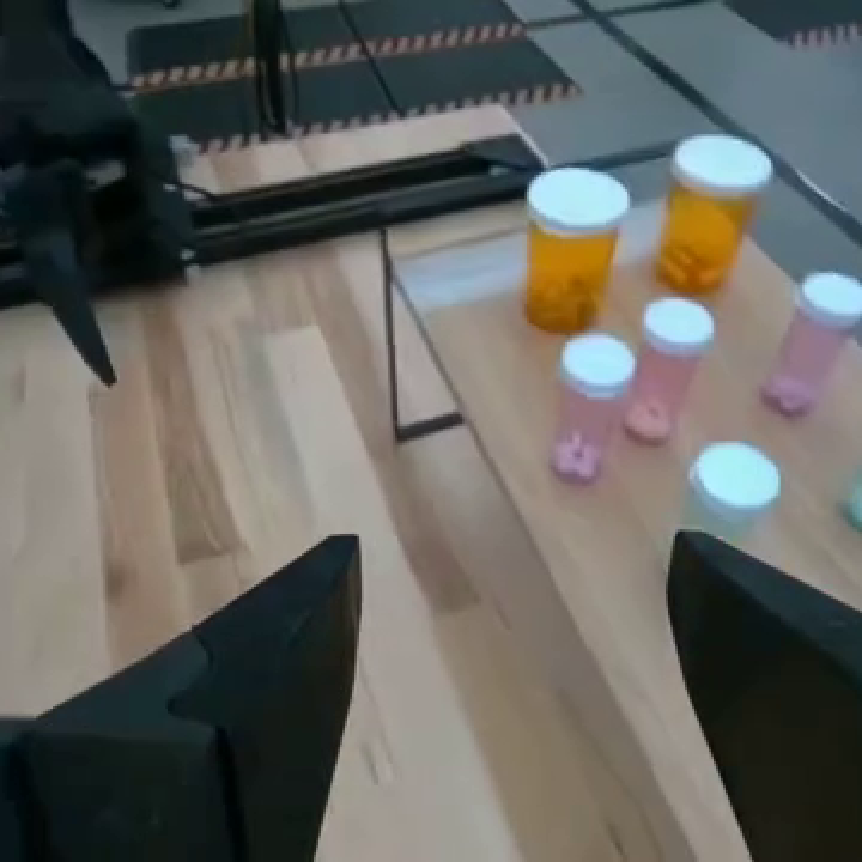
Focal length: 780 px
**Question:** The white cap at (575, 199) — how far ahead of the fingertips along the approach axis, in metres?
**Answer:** around 0.262 m

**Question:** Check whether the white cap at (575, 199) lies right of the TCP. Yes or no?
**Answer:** yes

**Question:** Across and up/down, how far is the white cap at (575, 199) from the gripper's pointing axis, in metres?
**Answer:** right: 0.045 m / up: 0.033 m

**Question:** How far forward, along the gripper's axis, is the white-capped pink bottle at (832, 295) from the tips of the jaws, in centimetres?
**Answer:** around 21.1 cm

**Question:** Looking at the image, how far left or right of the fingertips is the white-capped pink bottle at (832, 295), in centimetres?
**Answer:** right: 14.1 cm

